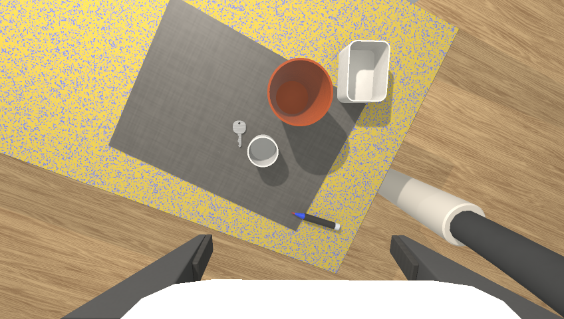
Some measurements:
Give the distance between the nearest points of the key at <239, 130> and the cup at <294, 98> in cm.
Around 6.2 cm.
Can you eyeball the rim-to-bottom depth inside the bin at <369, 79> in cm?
Around 5.2 cm.
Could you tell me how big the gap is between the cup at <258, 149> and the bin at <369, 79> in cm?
Around 13.5 cm.
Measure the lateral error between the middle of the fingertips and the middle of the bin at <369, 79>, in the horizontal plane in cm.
Around 19.0 cm.
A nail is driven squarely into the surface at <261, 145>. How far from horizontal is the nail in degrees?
Around 90 deg.
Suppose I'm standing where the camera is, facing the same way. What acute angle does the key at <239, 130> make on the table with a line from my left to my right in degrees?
Around 89 deg.
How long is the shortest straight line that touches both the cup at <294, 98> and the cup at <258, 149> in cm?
Around 3.9 cm.
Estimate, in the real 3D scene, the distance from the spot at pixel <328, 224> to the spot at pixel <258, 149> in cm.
Around 19.4 cm.
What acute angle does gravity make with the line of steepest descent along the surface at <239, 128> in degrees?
Around 90 deg.
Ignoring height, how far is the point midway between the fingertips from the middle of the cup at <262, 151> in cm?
Around 1.9 cm.
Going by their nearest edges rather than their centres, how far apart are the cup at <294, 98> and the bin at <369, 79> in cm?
Around 4.3 cm.
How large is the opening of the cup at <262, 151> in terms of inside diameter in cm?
Around 4.6 cm.
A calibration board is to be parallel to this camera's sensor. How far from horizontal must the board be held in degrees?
Around 11 deg.
